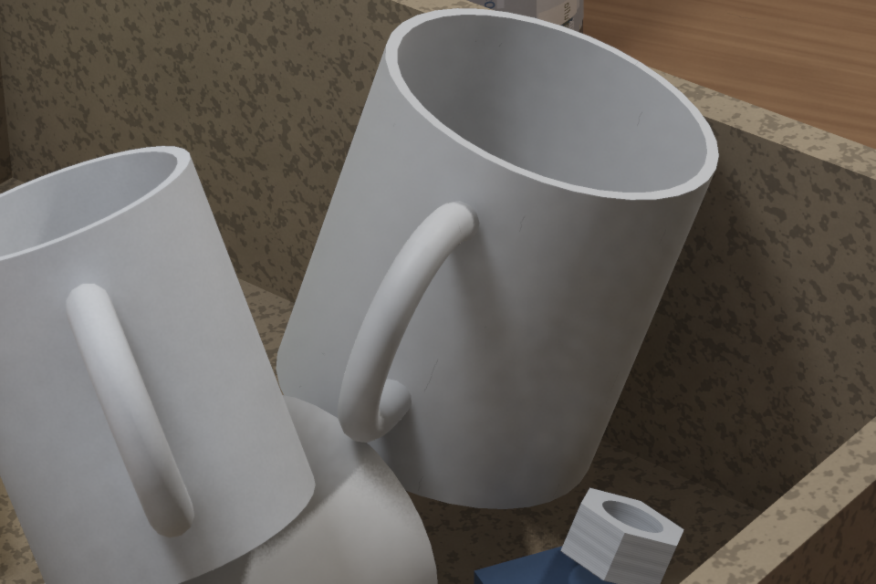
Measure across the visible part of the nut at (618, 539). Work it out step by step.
True span: about 2.5 cm
Endpoints: (574, 520), (669, 561)
Apparent span = sqrt((669 - 574)^2 + (561 - 520)^2) = 103 px
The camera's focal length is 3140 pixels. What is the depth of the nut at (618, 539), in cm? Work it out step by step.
Distance = focal length * true span / apparent span = 3140 * 2.5 / 103 = 76.2 cm
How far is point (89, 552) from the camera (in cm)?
69.7
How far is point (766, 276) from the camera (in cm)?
82.3
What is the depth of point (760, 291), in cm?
82.6
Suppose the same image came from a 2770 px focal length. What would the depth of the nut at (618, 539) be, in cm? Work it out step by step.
Distance = focal length * true span / apparent span = 2770 * 2.5 / 103 = 67.2 cm
